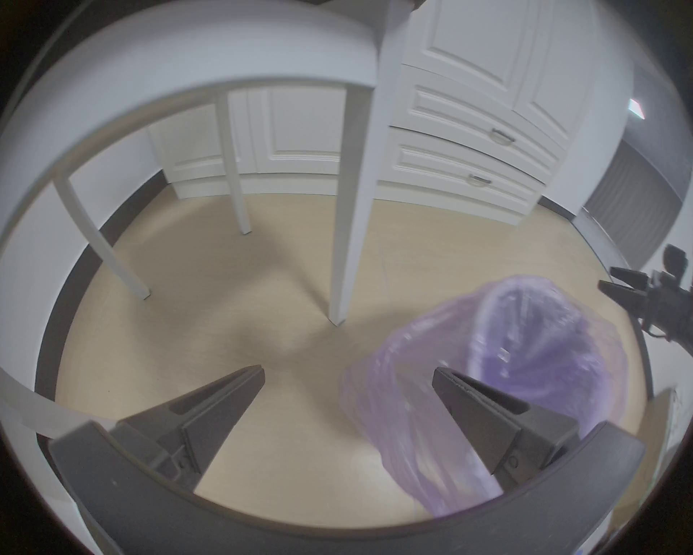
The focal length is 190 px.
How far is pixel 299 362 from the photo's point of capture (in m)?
0.308

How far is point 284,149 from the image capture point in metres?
0.495

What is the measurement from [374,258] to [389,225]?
16.4 centimetres

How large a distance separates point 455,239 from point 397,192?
0.883 ft

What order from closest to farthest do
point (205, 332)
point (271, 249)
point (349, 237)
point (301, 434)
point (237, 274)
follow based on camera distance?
point (349, 237) < point (301, 434) < point (205, 332) < point (237, 274) < point (271, 249)

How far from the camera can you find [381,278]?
1.451ft

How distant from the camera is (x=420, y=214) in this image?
0.644 metres

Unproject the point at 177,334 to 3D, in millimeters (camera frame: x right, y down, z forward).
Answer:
(-354, 119, 297)

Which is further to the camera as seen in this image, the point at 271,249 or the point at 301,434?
the point at 271,249

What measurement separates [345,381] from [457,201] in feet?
2.486

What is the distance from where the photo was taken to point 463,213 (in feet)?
2.300

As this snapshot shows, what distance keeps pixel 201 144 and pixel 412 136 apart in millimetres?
674

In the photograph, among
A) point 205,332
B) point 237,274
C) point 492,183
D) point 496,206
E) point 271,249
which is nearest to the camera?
point 205,332

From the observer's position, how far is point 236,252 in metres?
0.445

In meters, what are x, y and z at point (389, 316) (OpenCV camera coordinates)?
(0.091, 0.081, 0.383)

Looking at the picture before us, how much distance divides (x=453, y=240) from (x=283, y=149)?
2.055 ft

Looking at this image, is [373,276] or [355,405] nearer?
[355,405]

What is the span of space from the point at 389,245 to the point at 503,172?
0.568m

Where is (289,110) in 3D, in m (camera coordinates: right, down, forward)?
(-0.160, -0.469, 0.400)

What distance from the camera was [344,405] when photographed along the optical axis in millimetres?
273

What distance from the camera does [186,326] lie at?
312 millimetres

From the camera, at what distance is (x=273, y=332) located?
336 mm

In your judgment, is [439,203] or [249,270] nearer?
[249,270]
